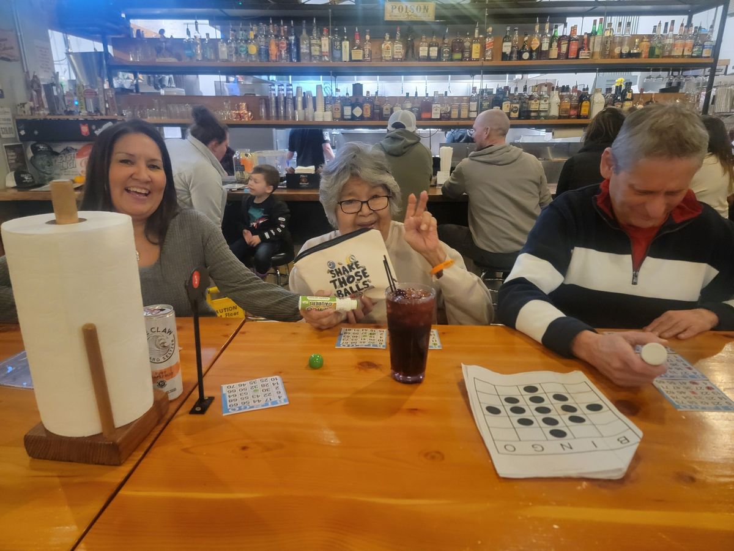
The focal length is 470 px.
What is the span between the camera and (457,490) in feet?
2.34

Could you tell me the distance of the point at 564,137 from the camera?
488 cm

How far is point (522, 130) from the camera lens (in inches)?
266

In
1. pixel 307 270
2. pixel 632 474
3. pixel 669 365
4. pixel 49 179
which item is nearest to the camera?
pixel 632 474

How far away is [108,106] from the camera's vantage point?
16.0 ft

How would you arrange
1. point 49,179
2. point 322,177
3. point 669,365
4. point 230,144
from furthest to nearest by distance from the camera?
point 230,144 → point 49,179 → point 322,177 → point 669,365

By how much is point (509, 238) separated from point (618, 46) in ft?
8.86

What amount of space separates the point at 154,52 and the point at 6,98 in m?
1.41

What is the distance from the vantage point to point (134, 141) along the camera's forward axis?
1.62 metres

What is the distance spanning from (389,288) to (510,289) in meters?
0.48

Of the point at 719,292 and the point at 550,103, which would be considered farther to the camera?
the point at 550,103

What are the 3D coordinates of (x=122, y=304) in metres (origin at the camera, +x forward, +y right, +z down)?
(0.73, -0.38, 0.05)

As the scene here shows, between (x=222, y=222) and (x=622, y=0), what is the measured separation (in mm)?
4402

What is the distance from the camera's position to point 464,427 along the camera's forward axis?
2.84ft

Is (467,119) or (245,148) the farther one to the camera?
(245,148)

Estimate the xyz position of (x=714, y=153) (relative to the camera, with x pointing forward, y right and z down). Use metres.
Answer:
(2.91, 2.16, -0.75)

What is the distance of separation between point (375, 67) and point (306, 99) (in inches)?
30.4

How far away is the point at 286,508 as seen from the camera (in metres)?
0.68

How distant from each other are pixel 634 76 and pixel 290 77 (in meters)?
4.04

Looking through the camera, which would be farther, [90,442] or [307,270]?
[307,270]

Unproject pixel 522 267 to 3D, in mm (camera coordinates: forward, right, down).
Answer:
(1442, 478, -25)

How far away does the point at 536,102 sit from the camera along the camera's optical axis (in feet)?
15.2

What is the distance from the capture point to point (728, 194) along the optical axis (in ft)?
10.2
